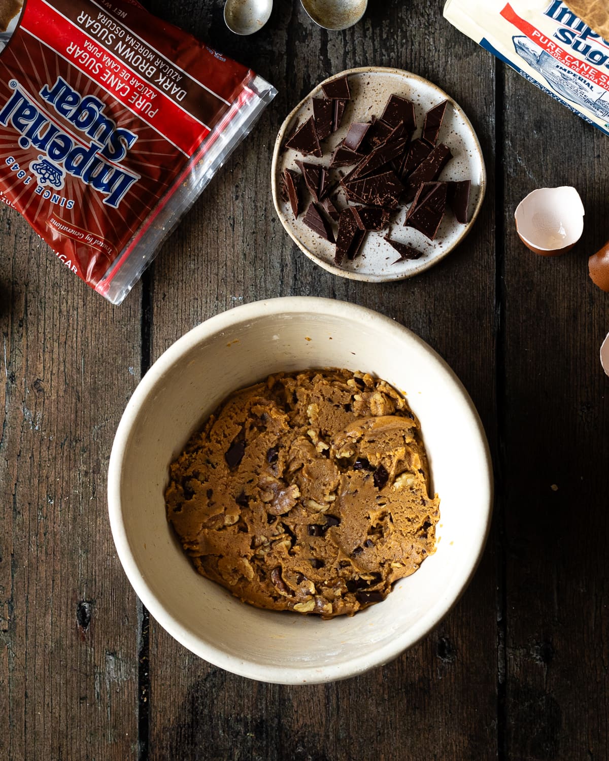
| length of the chopped chocolate piece at [378, 189] | 4 cm |
| the speckled ceramic plate at [362, 111] camera range | 60 cm |
| the speckled ceramic plate at [362, 111] width across | 14 cm |
| the white ceramic bowl at [239, 368] width (real) | 21 cm |
| the cracked eggshell at [550, 220] aperture needed | 4 cm |
